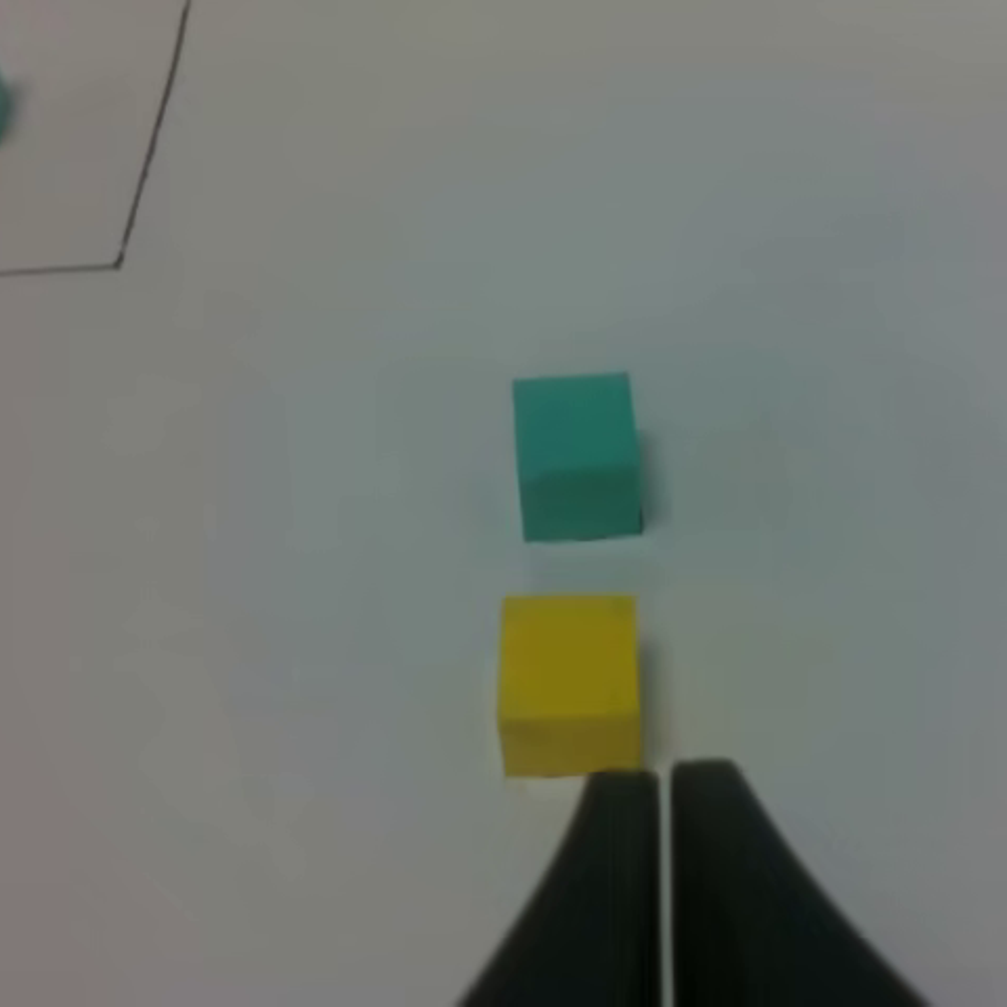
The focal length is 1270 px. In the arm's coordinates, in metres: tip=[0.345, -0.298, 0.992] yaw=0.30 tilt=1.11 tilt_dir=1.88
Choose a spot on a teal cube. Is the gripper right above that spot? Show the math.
Teal cube: at (575, 454)
Going straight down, the gripper lands: below the picture
Offset right in the picture ≈ -0.006 m
Offset up in the picture ≈ 0.226 m
Picture right, in the arm's axes = (cos(yaw), sin(yaw)) = (cos(0.30), sin(0.30)) = (0.955, 0.296)
Picture up, in the arm's axes = (-sin(yaw), cos(yaw)) = (-0.296, 0.955)
Move = offset right × picture right + offset up × picture up = -0.006 × (0.955, 0.296) + 0.226 × (-0.296, 0.955) = (-0.073, 0.214) m
Target = tip + move = (0.345, -0.298) + (-0.073, 0.214) = (0.272, -0.084) m
Length of the move = √((-0.073)² + 0.214²) = 0.226 m
Lined up (within 0.02 m)? 0.226 ≥ 0.02, so no
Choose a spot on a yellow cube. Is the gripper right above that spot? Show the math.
Yellow cube: at (569, 680)
Going straight down, the gripper lands: below the picture
Offset right in the picture ≈ -0.008 m
Offset up in the picture ≈ 0.143 m
Picture right, in the arm's axes = (cos(yaw), sin(yaw)) = (cos(0.30), sin(0.30)) = (0.955, 0.296)
Picture up, in the arm's axes = (-sin(yaw), cos(yaw)) = (-0.296, 0.955)
Move = offset right × picture right + offset up × picture up = -0.008 × (0.955, 0.296) + 0.143 × (-0.296, 0.955) = (-0.050, 0.134) m
Target = tip + move = (0.345, -0.298) + (-0.050, 0.134) = (0.295, -0.164) m
Length of the move = √((-0.050)² + 0.134²) = 0.143 m
Lined up (within 0.02 m)? 0.143 ≥ 0.02, so no
